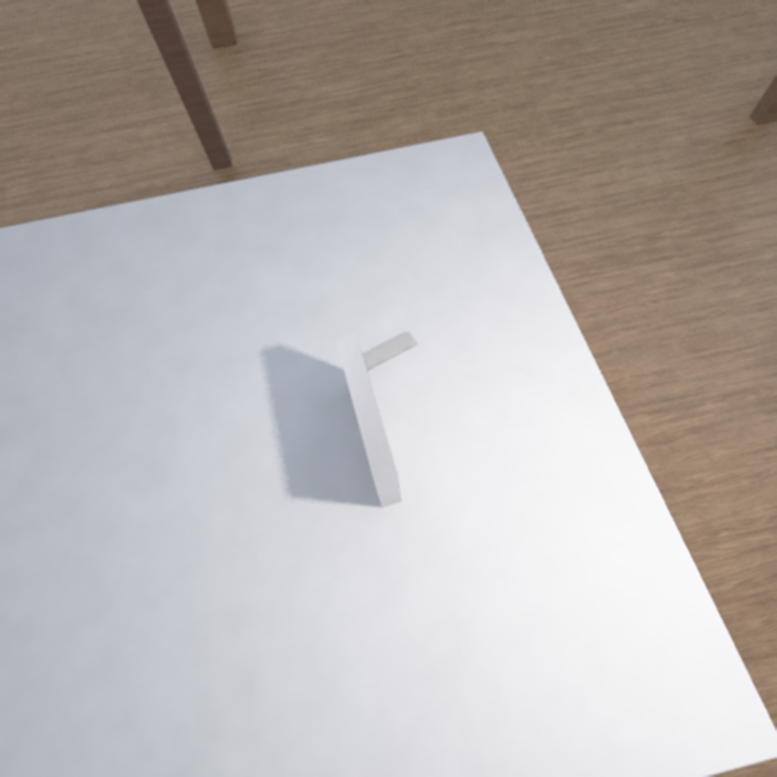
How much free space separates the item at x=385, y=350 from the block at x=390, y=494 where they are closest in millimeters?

7 millimeters

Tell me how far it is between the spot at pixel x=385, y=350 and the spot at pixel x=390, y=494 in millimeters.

248 millimeters

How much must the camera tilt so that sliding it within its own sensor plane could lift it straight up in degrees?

63 deg

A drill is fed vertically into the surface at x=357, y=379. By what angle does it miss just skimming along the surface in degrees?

90 deg

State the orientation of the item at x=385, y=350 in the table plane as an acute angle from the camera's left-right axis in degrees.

30 deg

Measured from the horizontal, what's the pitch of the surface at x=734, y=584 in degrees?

0 deg

